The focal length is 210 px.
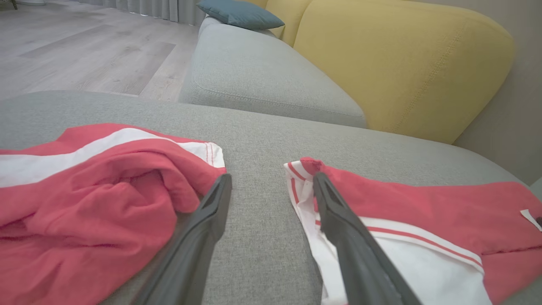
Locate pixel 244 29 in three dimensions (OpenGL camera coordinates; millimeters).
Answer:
(-168, 824, -1279)

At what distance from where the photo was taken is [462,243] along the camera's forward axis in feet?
0.60

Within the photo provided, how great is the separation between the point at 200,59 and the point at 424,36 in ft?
2.12

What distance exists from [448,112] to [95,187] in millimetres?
811

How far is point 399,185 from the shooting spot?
23.7cm

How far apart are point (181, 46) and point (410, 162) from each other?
7.318ft

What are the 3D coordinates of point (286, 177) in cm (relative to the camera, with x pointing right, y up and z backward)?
(1.7, -1.8, -23.1)

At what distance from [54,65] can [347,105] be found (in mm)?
1539

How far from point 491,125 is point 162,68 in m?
1.72

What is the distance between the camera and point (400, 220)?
186 millimetres

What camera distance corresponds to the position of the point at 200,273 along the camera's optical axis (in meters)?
0.07

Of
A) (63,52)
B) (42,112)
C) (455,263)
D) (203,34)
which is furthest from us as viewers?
(63,52)

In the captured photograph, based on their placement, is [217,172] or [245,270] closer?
[245,270]

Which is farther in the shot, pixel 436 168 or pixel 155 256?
pixel 436 168

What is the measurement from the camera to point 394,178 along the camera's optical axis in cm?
28.1

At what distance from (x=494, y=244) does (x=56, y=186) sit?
36.9cm

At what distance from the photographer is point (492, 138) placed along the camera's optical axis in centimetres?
62.1

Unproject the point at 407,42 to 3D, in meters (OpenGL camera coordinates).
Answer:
(0.397, 0.346, -0.585)

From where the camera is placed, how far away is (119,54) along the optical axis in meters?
1.41

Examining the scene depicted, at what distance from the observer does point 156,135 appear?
0.682 feet

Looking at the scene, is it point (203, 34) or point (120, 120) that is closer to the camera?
point (120, 120)

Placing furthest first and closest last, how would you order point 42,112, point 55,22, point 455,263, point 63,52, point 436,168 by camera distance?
point 55,22 > point 63,52 > point 436,168 > point 42,112 > point 455,263

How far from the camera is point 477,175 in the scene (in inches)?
14.99
